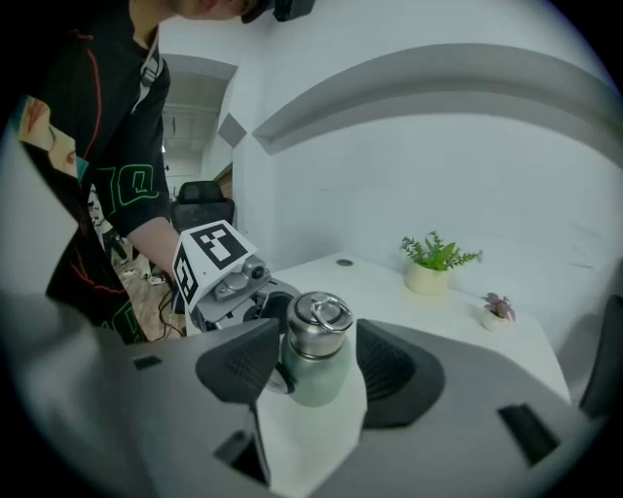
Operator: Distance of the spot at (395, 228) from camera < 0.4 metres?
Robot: no
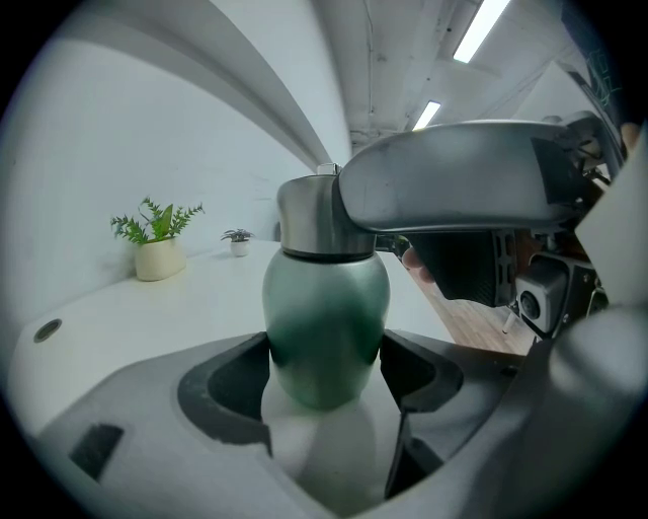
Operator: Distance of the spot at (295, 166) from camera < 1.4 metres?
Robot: yes
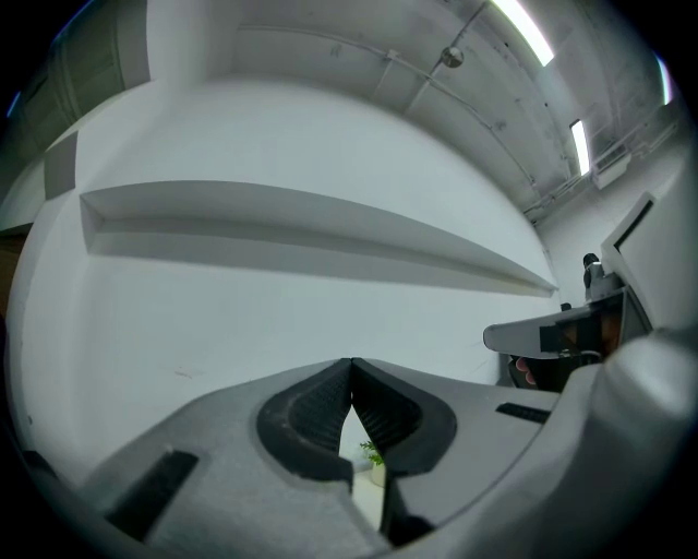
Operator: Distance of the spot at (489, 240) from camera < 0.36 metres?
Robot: no
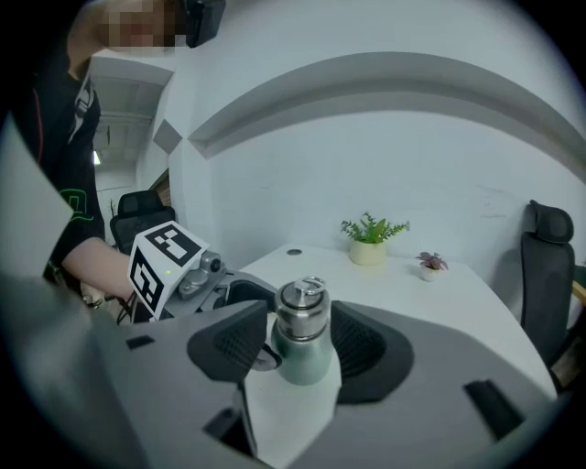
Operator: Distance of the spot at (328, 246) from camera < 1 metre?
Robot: yes
